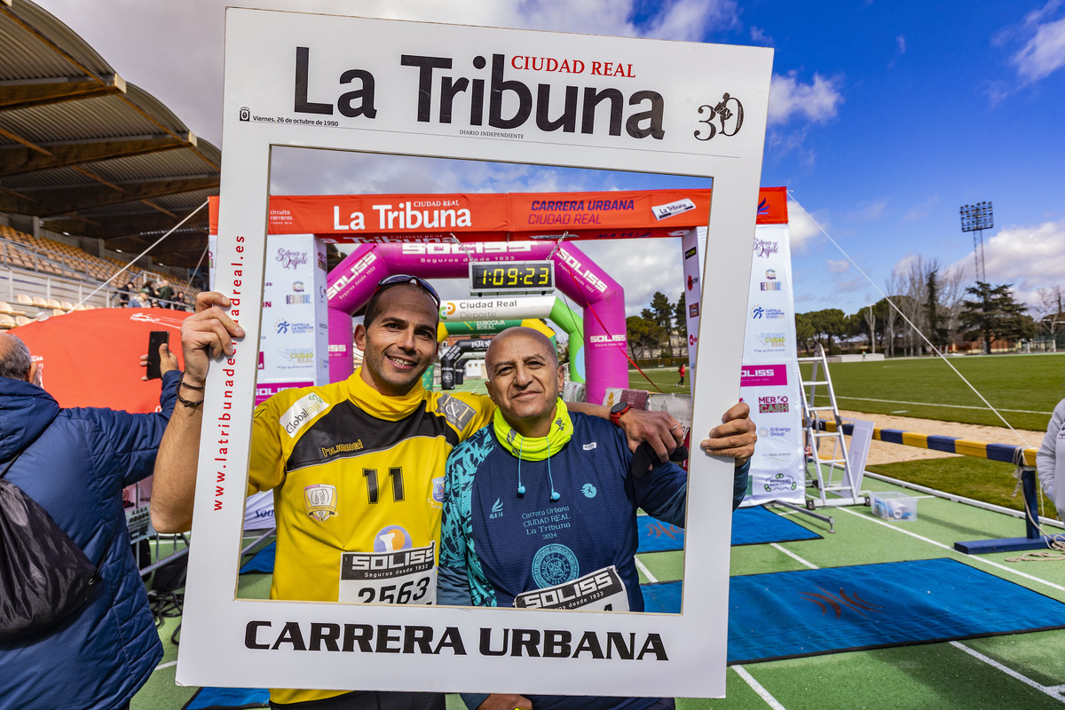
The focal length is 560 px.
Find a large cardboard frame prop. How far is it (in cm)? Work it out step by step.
Location: (470, 126)
Endpoints: (428, 690), (508, 30)
Apparent size = sqrt((508 - 428)**2 + (690 - 30)**2) = 665 px
Actual size ~ 103.9 cm
Depth = focal length * actual size / apparent size = 560 * 103.9 / 665 = 87.5 cm
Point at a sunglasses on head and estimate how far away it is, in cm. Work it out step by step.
Location: (406, 280)
Endpoints: (378, 281), (438, 294)
Apparent size = sqrt((438 - 378)**2 + (294 - 281)**2) = 61 px
Actual size ~ 14.1 cm
Depth = focal length * actual size / apparent size = 560 * 14.1 / 61 = 129.4 cm
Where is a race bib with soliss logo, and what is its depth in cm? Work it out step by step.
Location: (389, 576)
Endpoints: (340, 579), (436, 574)
Apparent size = sqrt((436 - 340)**2 + (579 - 574)**2) = 96 px
Actual size ~ 18.7 cm
Depth = focal length * actual size / apparent size = 560 * 18.7 / 96 = 109.1 cm
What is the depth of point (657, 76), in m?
0.881
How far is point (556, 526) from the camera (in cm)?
111.6
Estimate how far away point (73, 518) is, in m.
1.183
